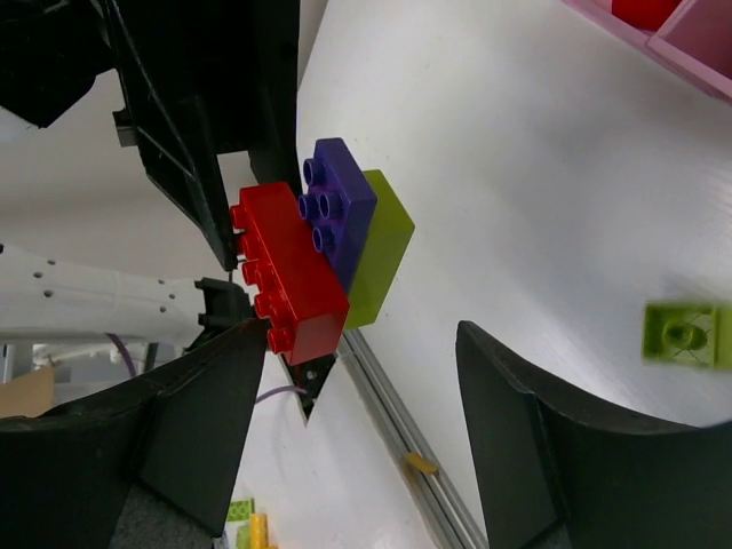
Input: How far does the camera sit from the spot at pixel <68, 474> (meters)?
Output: That's 0.055m.
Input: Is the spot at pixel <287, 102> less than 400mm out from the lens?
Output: yes
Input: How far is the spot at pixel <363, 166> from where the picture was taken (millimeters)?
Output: I'd estimate 521mm.
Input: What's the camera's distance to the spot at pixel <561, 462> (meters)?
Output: About 0.063m from the camera.
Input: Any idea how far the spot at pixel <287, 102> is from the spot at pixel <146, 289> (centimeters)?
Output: It's about 35.2cm.
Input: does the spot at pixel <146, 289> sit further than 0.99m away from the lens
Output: no
